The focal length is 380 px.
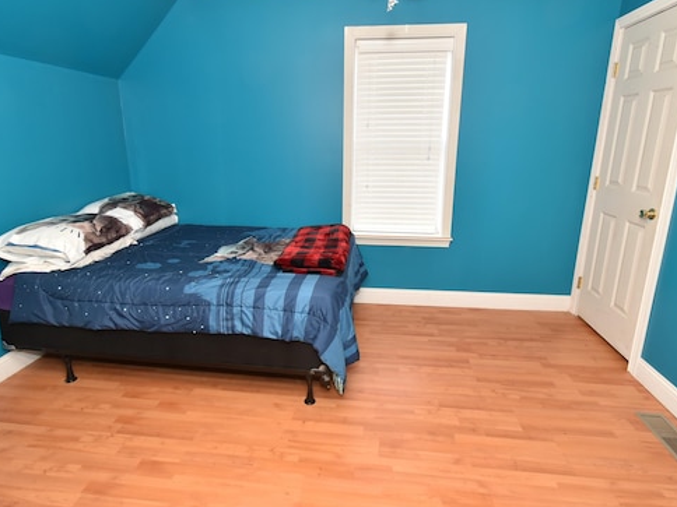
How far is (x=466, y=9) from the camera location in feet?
8.83

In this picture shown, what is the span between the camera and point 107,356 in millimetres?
2246

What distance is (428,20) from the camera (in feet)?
8.99

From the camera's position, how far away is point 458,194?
3.07 metres

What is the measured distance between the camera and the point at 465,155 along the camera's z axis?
9.78 feet

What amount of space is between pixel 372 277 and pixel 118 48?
2733 mm

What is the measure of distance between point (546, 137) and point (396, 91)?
1.21 metres

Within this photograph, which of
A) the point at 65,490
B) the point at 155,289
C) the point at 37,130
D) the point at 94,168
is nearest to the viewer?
the point at 65,490

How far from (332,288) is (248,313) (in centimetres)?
47

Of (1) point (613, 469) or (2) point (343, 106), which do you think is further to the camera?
(2) point (343, 106)

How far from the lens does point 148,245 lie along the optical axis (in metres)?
2.78

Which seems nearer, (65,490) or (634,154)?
(65,490)

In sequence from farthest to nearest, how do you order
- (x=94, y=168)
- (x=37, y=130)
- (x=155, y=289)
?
(x=94, y=168) → (x=37, y=130) → (x=155, y=289)

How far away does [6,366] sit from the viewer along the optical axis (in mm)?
2365

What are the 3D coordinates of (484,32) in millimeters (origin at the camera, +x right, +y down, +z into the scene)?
(1082, -1641, 2725)

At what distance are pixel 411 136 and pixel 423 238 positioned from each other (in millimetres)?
838

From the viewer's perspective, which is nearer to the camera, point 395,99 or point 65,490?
point 65,490

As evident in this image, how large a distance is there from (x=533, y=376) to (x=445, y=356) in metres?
0.54

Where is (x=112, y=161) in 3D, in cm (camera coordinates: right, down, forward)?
(-191, -79, 317)

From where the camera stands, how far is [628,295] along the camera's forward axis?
250 centimetres

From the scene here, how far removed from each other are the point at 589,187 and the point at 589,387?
1.53 m

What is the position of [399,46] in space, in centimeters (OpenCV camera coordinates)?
(47, -159, 283)

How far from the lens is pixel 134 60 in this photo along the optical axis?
10.2 ft
